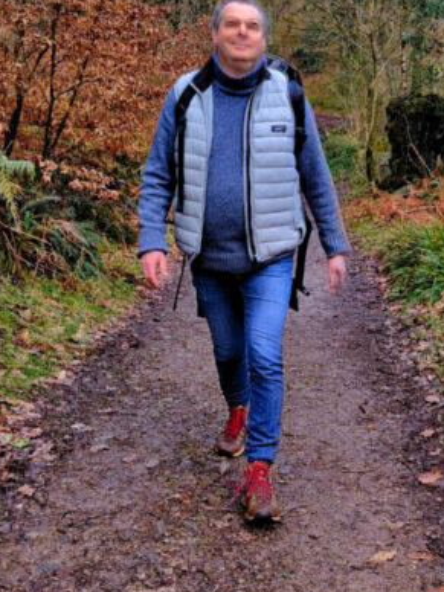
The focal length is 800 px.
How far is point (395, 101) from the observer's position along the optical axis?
13348 millimetres

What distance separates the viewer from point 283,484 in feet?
13.9

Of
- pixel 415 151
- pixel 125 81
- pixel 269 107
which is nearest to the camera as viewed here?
pixel 269 107

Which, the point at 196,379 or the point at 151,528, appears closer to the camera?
the point at 151,528

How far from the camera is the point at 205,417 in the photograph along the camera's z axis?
520 centimetres

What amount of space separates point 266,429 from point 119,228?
620cm

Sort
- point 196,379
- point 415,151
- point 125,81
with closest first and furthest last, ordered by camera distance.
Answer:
1. point 196,379
2. point 125,81
3. point 415,151

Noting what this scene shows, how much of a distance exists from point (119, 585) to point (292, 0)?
2103 centimetres

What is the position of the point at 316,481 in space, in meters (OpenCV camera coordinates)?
(0.51, 0.97, 4.29)

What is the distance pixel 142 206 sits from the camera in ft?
12.5

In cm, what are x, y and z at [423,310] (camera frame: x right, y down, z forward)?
(188, 14, 733)

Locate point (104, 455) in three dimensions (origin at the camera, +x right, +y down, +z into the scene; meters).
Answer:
(-0.64, 0.87, 4.59)

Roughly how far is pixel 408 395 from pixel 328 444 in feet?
3.47

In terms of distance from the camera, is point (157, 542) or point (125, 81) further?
point (125, 81)

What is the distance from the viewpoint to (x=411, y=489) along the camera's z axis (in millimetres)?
4202

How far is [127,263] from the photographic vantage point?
897 centimetres

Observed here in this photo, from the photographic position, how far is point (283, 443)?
4.83 meters

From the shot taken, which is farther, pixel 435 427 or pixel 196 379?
pixel 196 379

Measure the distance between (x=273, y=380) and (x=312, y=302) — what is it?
15.4 ft

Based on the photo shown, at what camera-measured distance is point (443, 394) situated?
17.8ft

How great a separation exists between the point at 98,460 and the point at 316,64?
23.6m

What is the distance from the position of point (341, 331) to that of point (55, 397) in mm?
2898

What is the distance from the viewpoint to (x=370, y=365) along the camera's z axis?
249 inches
